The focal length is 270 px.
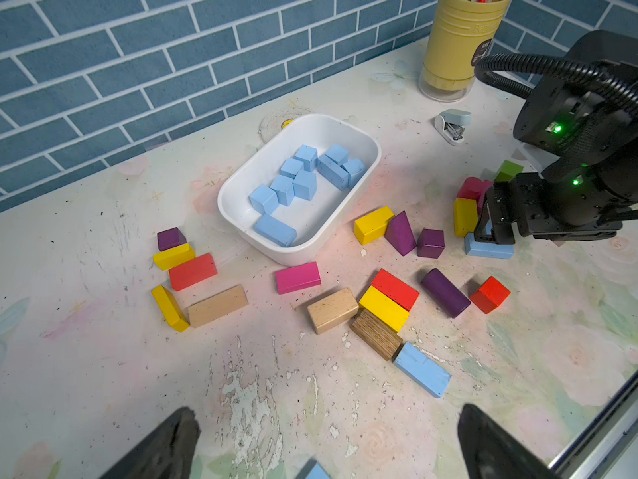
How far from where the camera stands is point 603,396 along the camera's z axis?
0.957ft

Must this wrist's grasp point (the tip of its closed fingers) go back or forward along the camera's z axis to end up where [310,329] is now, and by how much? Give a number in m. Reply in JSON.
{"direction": "forward", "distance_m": 0.251}

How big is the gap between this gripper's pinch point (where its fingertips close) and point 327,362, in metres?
0.24

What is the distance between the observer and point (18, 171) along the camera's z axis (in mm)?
451

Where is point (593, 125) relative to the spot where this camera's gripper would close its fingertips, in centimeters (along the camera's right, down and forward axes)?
(19.0, -13.1, 9.6)

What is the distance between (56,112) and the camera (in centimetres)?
43.6

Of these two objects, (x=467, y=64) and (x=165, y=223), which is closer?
(x=165, y=223)

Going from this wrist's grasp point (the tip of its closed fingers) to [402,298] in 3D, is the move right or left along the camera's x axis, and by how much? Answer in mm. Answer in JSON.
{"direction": "right", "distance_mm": 106}

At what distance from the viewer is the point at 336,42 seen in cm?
62.7

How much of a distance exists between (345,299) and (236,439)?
0.622 ft

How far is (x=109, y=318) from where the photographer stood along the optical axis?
1.187 ft

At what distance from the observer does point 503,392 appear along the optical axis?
0.30m

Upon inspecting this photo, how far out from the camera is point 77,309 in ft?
1.21

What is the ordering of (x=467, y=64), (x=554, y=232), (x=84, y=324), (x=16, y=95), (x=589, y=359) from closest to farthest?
(x=554, y=232) < (x=589, y=359) < (x=84, y=324) < (x=16, y=95) < (x=467, y=64)

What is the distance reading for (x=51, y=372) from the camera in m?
0.33

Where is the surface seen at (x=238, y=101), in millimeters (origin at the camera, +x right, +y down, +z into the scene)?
(-170, -268, 587)

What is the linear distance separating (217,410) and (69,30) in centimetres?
51.1

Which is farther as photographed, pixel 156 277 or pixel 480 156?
pixel 480 156

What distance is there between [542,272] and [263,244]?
1.293ft

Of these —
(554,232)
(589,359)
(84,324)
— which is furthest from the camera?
(84,324)

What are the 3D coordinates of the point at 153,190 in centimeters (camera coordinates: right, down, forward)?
(-28.7, -7.8, 47.9)

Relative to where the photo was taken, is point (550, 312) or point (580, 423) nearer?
point (580, 423)

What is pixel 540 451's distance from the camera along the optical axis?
0.880 feet

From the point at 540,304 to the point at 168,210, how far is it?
0.57 meters

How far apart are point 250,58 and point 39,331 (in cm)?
53.6

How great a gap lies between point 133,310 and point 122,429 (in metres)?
0.13

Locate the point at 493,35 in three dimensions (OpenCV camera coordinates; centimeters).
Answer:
(31.2, -34.0, 49.4)
